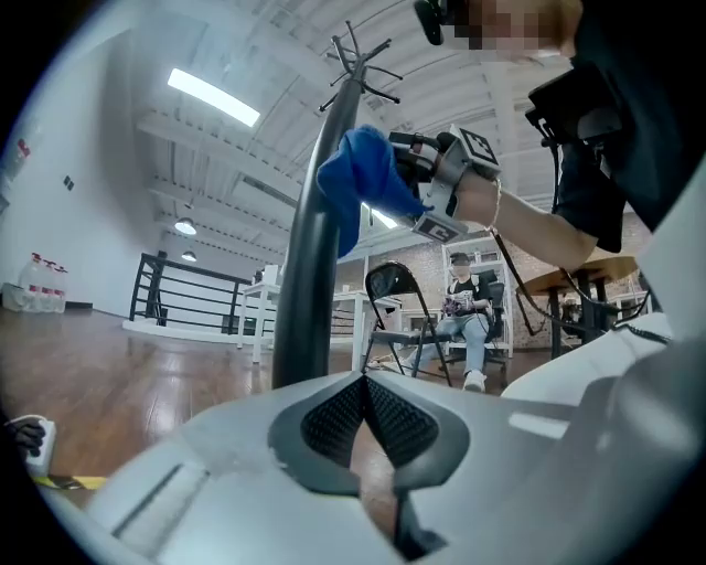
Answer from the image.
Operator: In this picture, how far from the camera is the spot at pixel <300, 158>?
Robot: 2.298 metres.
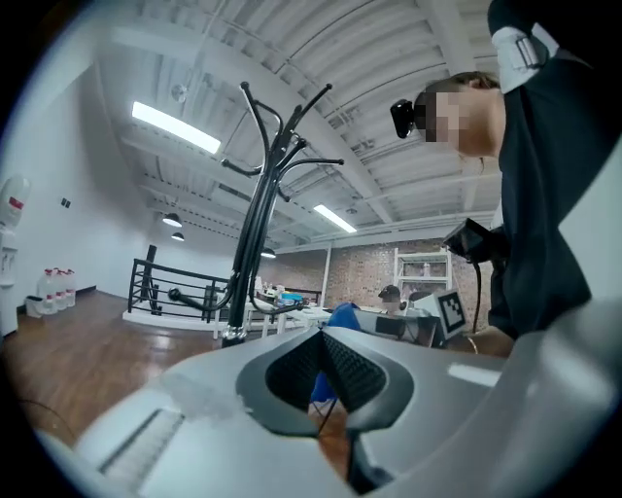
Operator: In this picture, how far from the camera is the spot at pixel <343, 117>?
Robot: 1.351 metres.
